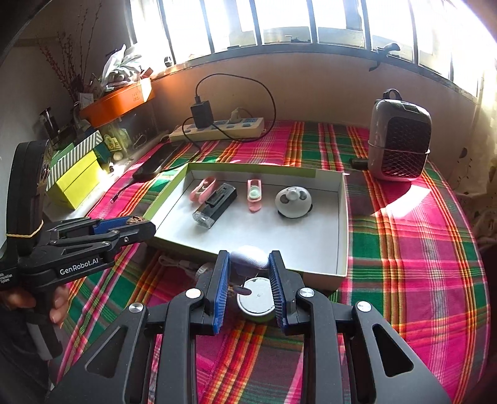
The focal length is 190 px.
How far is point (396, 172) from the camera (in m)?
0.227
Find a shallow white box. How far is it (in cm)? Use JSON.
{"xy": [311, 243], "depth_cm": 20.2}
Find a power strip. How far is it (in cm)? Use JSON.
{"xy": [251, 126], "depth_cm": 40.6}
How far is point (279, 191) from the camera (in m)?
0.268
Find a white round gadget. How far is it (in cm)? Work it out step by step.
Location: (294, 201)
Edges: (275, 204), (311, 200)
Apparent size = sqrt((311 - 275)^2 + (204 - 200)^2) = 36 px
True size ≈ 4.5 cm
Distance = focal length * true size / apparent size = 190 * 4.5 / 36 = 23.8 cm
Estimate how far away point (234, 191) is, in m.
0.262
